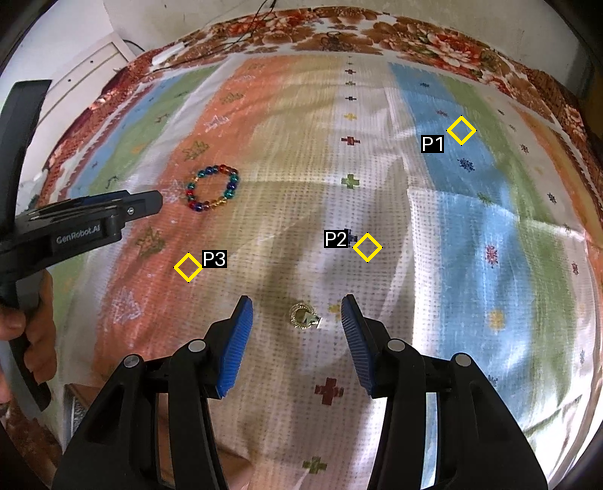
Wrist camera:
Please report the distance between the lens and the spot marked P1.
24.0 cm or so.
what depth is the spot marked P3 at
The spot marked P3 sits about 18.7 cm away.
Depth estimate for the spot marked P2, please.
The depth is 17.6 cm.
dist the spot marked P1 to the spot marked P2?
They're about 25.2 cm apart.
